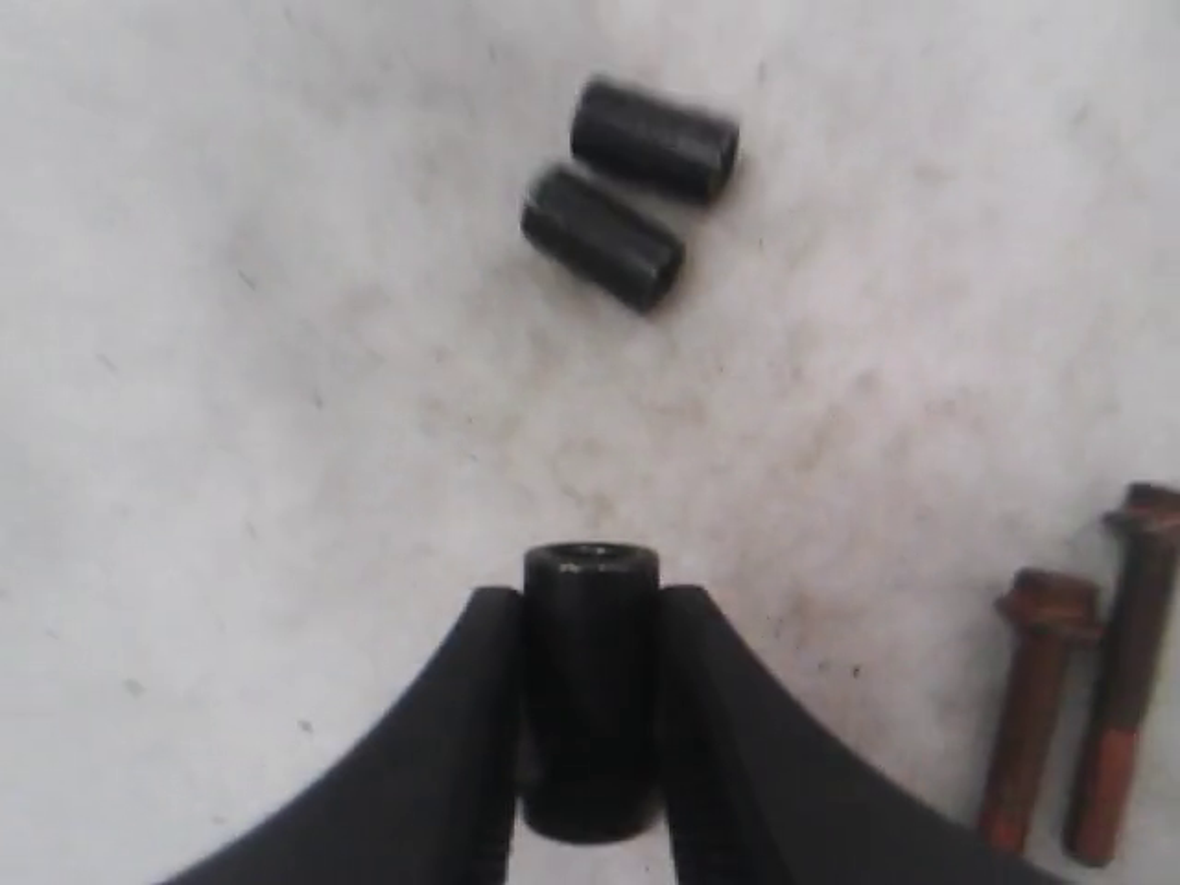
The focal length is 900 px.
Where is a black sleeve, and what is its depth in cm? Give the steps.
Pixel: (590, 701)
Opposite edges: (590, 542), (590, 843)
Span in the image = 843 - 542 = 301 px
Actual span ~ 3.5 cm
Depth = focal length * actual span / span in the image = 900 * 3.5 / 301 = 10.5 cm
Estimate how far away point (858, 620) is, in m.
0.197
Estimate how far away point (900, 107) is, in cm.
19.6
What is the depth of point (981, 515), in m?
0.193
